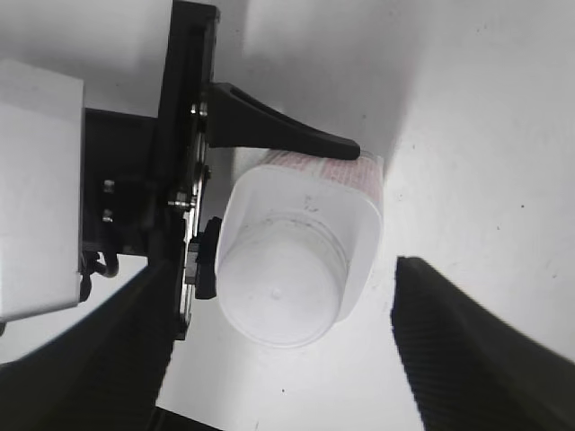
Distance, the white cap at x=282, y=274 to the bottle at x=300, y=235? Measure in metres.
0.013 m
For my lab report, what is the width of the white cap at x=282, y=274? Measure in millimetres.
37 mm
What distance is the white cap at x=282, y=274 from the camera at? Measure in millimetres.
128 mm
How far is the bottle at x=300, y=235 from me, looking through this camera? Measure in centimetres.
13.1 cm
